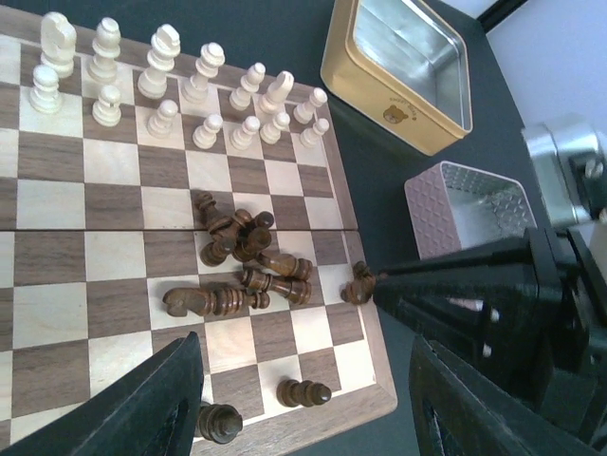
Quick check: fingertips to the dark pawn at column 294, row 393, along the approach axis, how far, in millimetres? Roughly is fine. Roughly 87 millimetres ahead of the tips.
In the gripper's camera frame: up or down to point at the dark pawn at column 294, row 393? Down, as the camera sees it.
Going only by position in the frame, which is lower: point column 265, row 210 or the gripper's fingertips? The gripper's fingertips are lower in the frame.
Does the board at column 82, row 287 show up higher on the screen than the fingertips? Yes.
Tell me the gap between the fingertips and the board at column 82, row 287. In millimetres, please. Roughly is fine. Looks like 154 millimetres.
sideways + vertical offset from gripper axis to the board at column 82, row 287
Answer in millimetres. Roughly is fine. Move 119 millimetres left and 40 millimetres down.
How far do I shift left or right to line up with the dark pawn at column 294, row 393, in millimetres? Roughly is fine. Estimate: 8 millimetres left.
